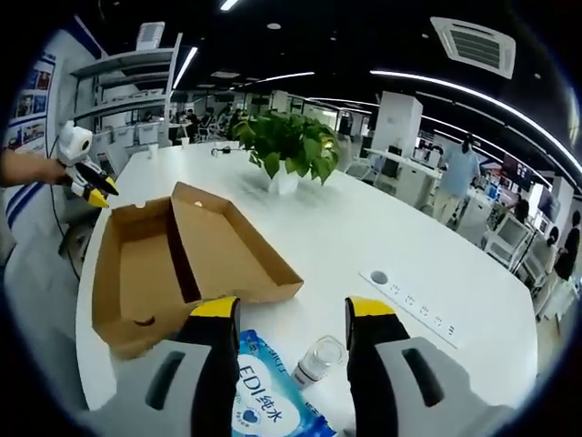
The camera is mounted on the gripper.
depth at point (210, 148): 1.28 metres
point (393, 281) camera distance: 0.36 metres
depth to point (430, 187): 2.66 metres
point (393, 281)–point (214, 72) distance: 6.62 metres
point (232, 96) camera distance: 5.41 metres
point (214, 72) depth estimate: 4.37 metres
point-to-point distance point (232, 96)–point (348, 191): 6.45 metres
